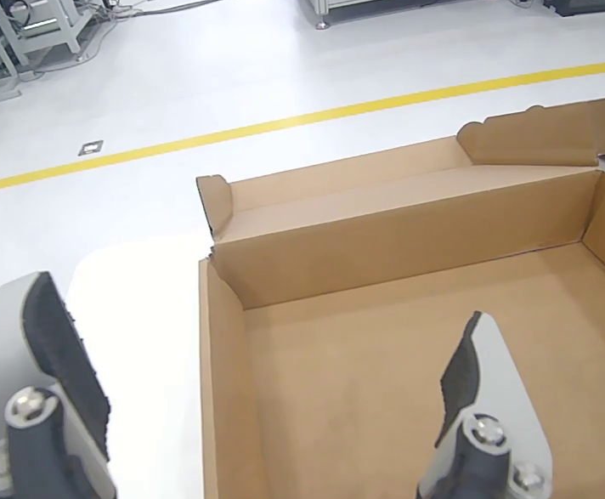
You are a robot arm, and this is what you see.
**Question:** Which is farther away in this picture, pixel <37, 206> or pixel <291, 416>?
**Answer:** Probably pixel <37, 206>.

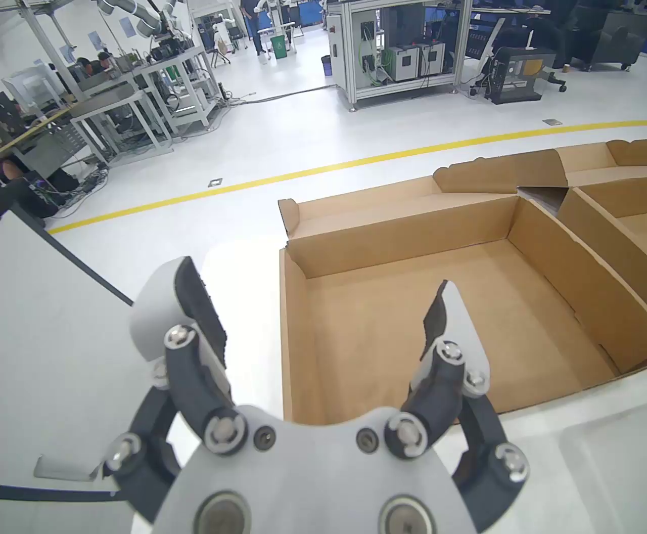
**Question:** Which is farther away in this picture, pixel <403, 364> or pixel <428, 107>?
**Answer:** Probably pixel <428, 107>.

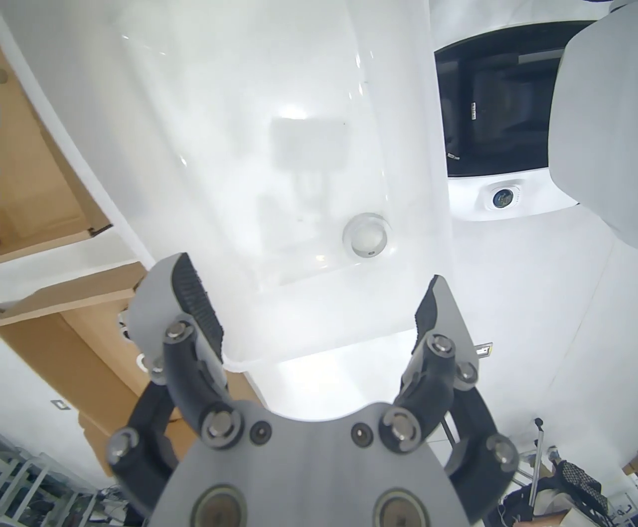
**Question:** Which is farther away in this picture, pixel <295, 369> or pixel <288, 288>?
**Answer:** Probably pixel <295, 369>.

